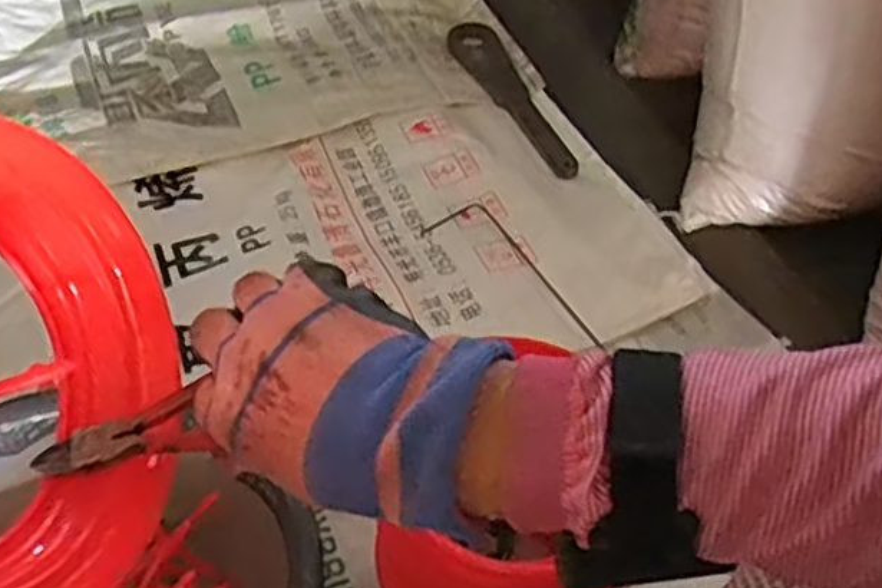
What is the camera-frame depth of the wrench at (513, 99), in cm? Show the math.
Opposite edges: (452, 27), (578, 173)
True size parallel to the image plane ≈ 26.4 cm
Apparent size = √((578 − 452)² + (173 − 27)²) = 193 px
Focal length ≈ 910 px
Distance from the camera = focal length × true size / apparent size = 910 × 26.4 / 193 = 124.5 cm
